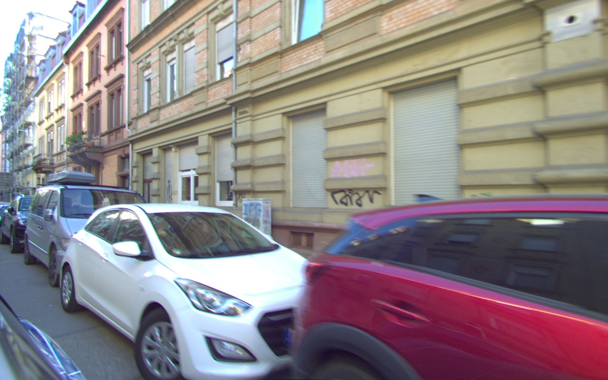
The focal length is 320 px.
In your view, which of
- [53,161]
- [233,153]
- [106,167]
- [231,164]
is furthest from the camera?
[53,161]

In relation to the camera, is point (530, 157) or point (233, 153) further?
point (233, 153)

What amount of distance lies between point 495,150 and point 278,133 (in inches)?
189

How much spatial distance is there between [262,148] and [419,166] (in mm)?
4210

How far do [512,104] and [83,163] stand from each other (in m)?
21.9

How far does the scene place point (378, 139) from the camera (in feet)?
20.5

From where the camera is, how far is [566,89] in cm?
432

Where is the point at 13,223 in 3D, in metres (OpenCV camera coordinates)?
(-8.23, 0.97, 9.09)

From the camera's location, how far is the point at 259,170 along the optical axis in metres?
8.61

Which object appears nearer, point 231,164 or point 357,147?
point 357,147

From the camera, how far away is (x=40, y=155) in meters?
28.7

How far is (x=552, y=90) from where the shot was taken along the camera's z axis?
14.6 ft

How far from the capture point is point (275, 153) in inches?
324

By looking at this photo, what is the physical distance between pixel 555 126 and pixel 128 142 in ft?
50.5

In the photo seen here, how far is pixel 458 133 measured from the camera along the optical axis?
5.56 m

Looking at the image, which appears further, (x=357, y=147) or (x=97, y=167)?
(x=97, y=167)

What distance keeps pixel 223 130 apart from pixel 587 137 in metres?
8.52

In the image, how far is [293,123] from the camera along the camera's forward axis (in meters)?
8.18

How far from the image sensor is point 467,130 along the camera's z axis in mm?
5100

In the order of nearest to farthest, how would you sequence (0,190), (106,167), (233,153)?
(233,153) → (106,167) → (0,190)

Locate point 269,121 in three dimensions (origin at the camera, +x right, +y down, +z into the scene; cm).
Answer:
(-81, -175, 840)

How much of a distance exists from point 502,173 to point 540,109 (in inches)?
39.3

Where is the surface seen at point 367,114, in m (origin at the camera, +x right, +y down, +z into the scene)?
(1.37, -1.46, 6.35)
